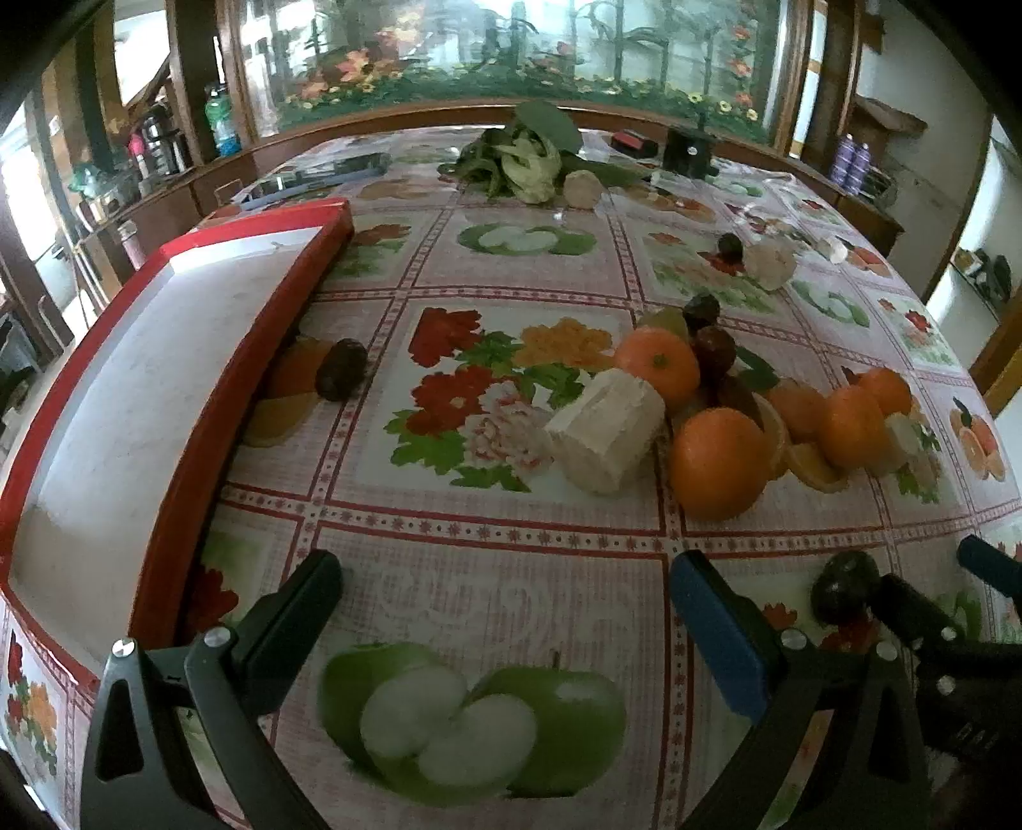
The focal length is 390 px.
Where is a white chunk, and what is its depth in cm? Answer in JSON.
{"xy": [601, 436], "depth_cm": 10.8}
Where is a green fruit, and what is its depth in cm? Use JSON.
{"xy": [352, 672], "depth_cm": 9.2}
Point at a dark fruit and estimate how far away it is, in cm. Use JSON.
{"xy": [711, 344], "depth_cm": 13.4}
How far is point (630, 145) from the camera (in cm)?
36.5
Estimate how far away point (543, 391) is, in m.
0.150
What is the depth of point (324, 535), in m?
0.116
